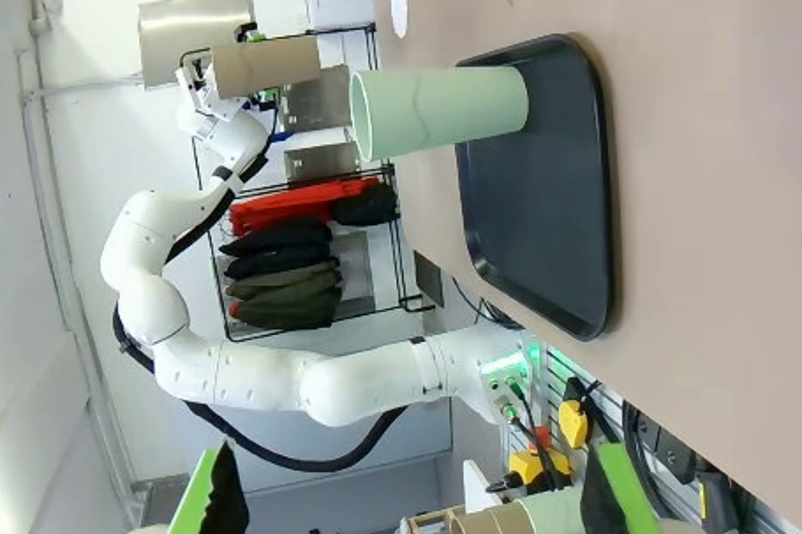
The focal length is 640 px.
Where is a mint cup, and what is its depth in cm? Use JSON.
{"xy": [409, 111], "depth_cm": 54.5}
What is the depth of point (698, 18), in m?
0.329
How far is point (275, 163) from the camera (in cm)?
420.8
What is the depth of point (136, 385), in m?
4.364
